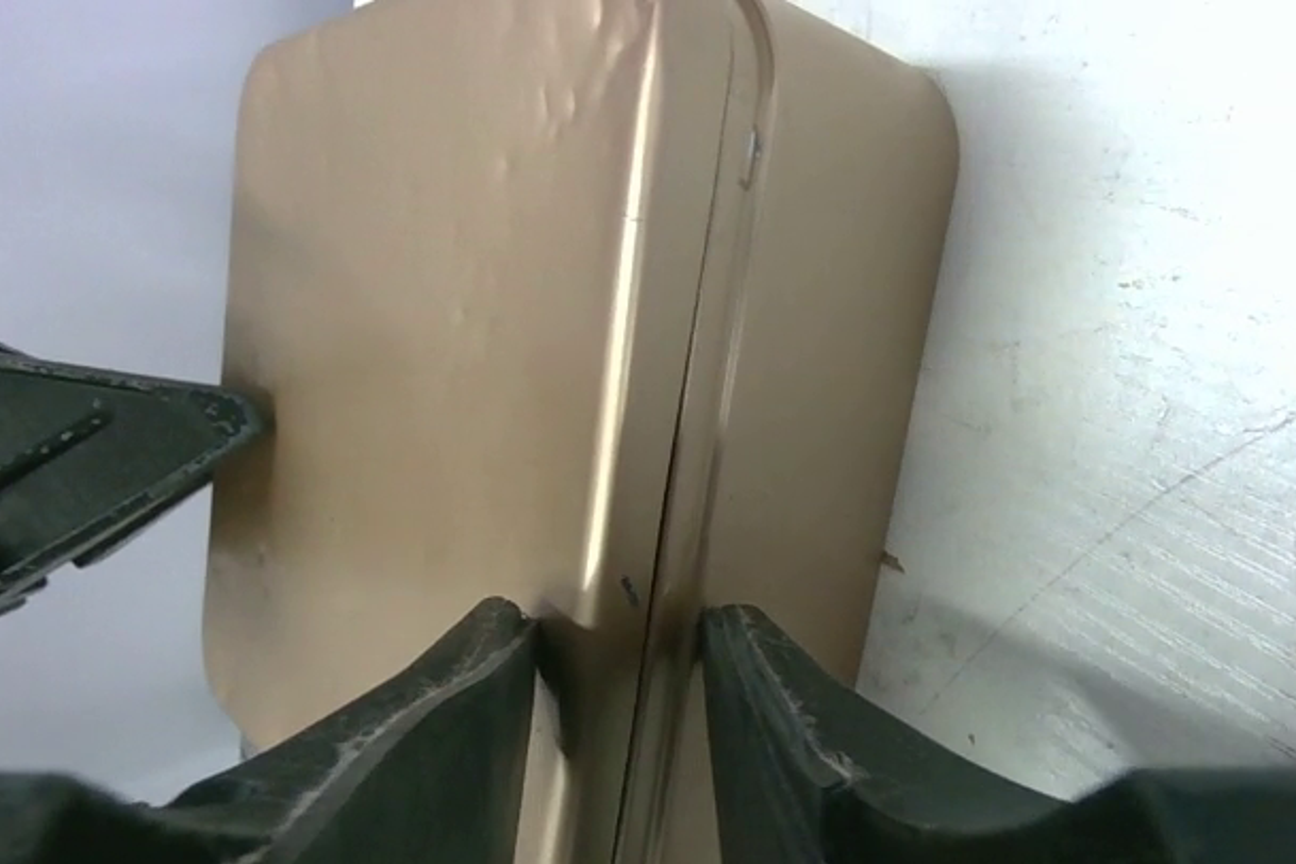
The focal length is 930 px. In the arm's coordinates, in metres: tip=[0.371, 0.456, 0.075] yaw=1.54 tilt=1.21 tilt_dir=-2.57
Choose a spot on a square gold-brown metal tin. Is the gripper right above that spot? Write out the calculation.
Square gold-brown metal tin: at (594, 201)
Where the gripper would land: (826, 607)
Offset right in the picture: about 0.014 m (measured in the arm's xy plane; from this camera angle, the point appears left of the landing spot)
Offset up in the picture: about 0.061 m
Picture right, in the arm's axes = (cos(yaw), sin(yaw)) = (cos(1.54), sin(1.54)) = (0.031, 1.000)
Picture up, in the arm's axes = (-sin(yaw), cos(yaw)) = (-1.000, 0.031)
Move = offset right * picture right + offset up * picture up = 0.014 * (0.031, 1.000) + 0.061 * (-1.000, 0.031) = (-0.061, 0.016) m
Target = tip + move = (0.371, 0.456) + (-0.061, 0.016) = (0.310, 0.472) m
Distance to move = sqrt((-0.061)^2 + 0.016^2) = 0.063 m
Lined up (within 0.02 m)? 0.063 >= 0.02, so no
